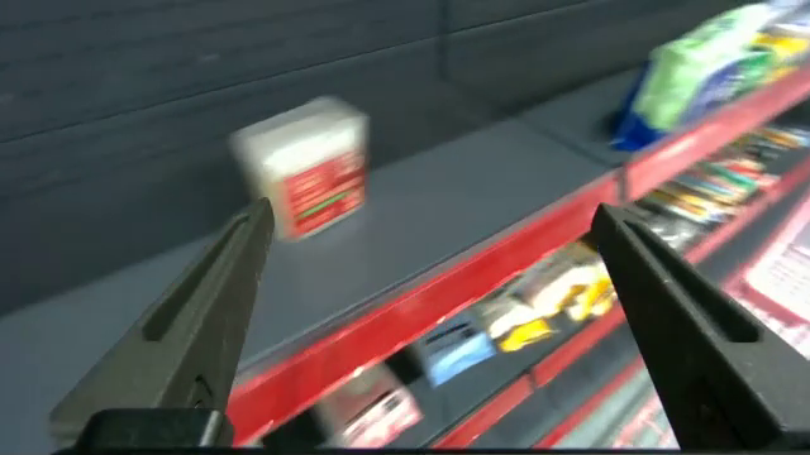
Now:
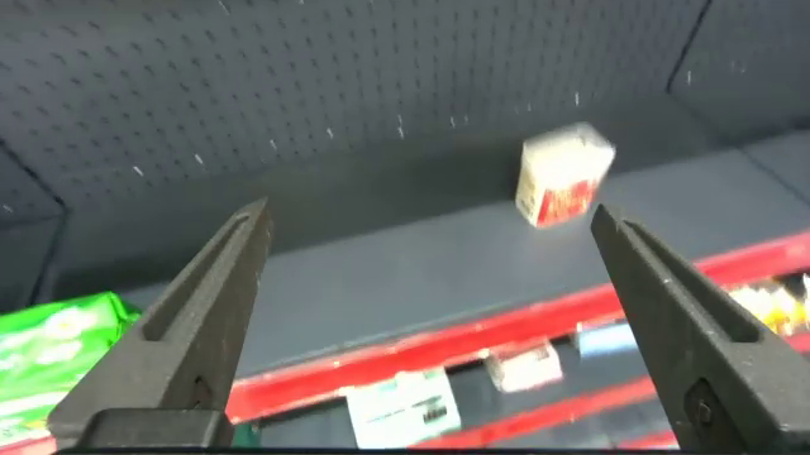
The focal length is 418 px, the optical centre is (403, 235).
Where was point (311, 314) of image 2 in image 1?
out of view
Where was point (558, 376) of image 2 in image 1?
[416, 415]
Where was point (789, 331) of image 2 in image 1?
hidden
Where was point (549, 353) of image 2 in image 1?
[398, 393]
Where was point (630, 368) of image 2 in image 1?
[489, 383]
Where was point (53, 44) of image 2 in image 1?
out of view
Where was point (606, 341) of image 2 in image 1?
[458, 361]
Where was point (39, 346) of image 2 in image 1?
out of view
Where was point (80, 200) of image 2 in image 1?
out of view
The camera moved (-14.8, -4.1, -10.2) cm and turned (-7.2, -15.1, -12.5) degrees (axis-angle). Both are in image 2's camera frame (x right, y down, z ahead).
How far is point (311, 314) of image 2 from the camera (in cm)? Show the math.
Same point in image 1: out of view, so can't triangulate
Depth by eye ≈ 42.0 cm
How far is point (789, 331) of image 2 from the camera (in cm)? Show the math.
Same point in image 1: hidden, so can't triangulate
Depth by eye ≈ 77.3 cm
